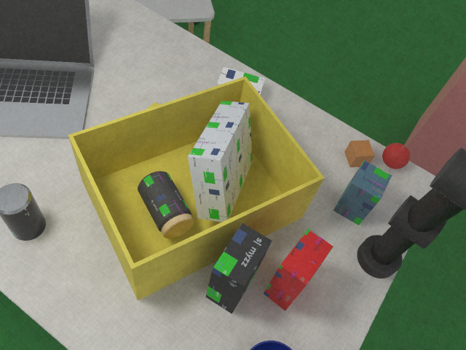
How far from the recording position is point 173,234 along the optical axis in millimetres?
881

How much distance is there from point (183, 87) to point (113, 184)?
34.9 cm

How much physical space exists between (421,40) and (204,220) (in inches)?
94.43

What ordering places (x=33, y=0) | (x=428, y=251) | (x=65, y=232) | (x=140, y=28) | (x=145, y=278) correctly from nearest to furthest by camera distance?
1. (x=145, y=278)
2. (x=65, y=232)
3. (x=33, y=0)
4. (x=140, y=28)
5. (x=428, y=251)

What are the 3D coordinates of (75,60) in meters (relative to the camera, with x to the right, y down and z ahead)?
(-0.412, -0.300, 1.115)

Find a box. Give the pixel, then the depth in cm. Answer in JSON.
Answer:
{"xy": [298, 269], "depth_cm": 73.6}

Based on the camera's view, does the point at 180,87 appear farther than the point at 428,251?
No

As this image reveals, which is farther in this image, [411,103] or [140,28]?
[411,103]

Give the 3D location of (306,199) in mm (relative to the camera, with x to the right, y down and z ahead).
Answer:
(151, 50, 881)

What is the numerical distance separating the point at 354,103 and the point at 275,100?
4.304 feet

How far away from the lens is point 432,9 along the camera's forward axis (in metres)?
2.940

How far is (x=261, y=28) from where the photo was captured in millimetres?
2588

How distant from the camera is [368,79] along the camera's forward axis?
246.5cm

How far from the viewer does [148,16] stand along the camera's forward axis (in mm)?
1287

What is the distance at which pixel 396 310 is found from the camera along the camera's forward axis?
1.729 m

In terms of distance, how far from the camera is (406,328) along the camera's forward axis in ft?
5.554

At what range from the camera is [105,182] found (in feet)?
3.137

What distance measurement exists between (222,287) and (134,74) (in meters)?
0.660
